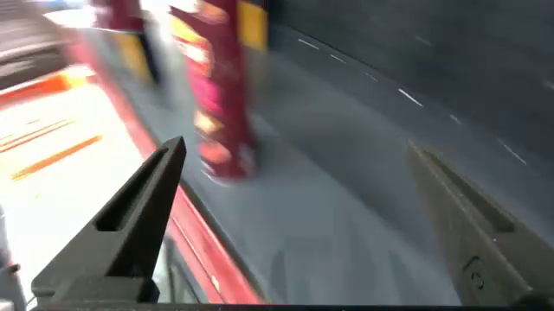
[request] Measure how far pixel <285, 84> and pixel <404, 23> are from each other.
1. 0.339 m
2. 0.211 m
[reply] 2
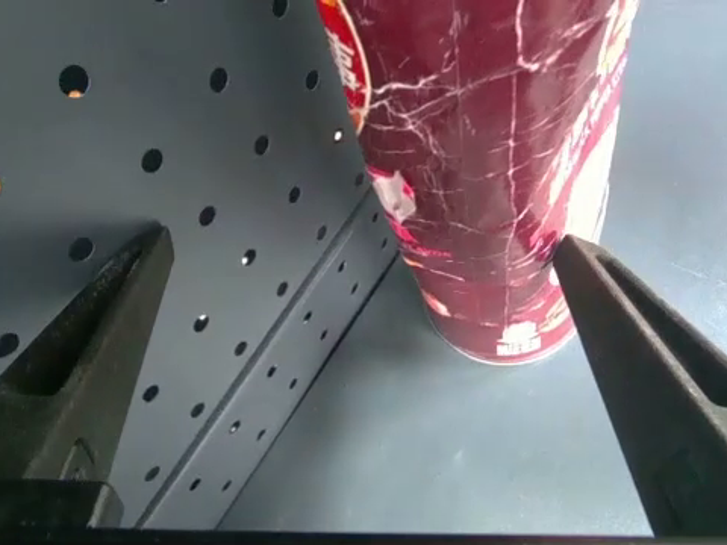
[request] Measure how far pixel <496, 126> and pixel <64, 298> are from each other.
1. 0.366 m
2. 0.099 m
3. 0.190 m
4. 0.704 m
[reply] 2
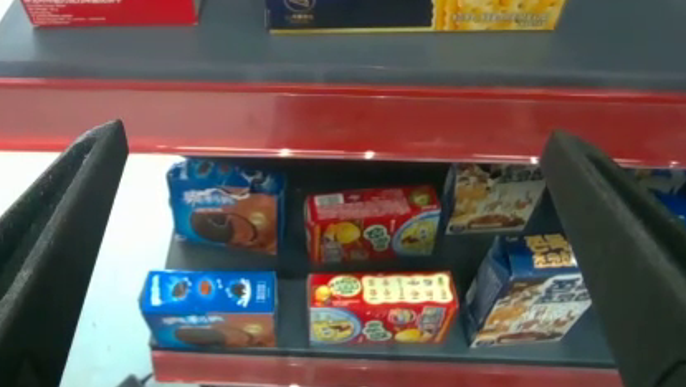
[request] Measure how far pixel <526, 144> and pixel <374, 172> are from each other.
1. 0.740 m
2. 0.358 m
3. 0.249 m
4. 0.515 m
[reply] 2
